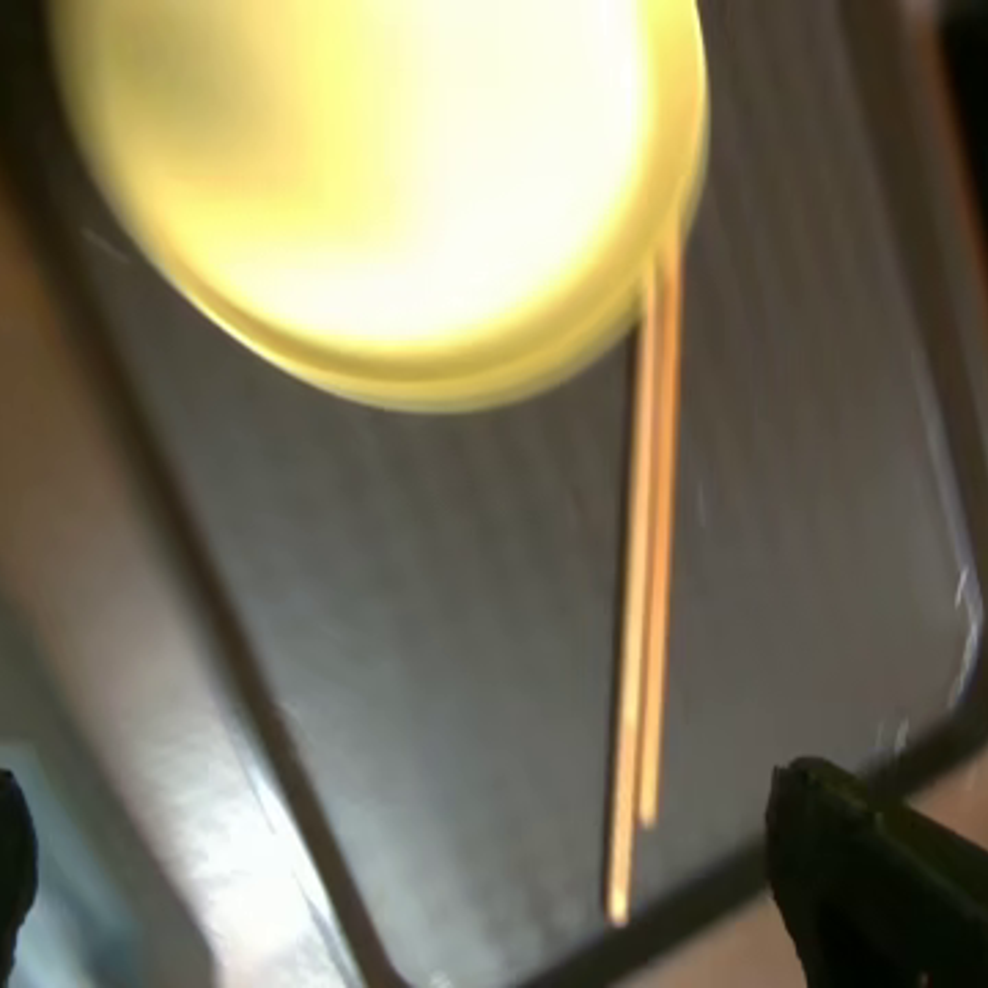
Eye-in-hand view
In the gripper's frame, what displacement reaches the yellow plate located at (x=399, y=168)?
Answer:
Right 0.3 cm, up 4.3 cm and forward 20.6 cm
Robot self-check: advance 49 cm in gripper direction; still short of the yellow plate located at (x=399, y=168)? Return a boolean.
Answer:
False
